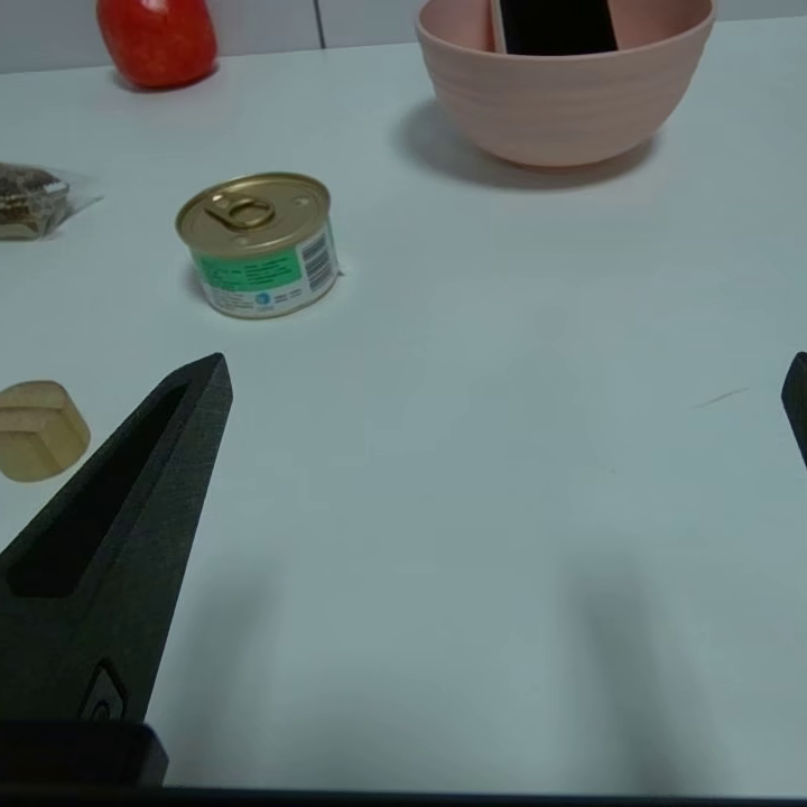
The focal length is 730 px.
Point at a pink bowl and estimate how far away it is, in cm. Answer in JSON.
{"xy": [553, 110], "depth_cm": 33.4}
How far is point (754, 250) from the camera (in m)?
0.33
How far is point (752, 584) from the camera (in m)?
0.21
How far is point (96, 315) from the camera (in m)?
0.33
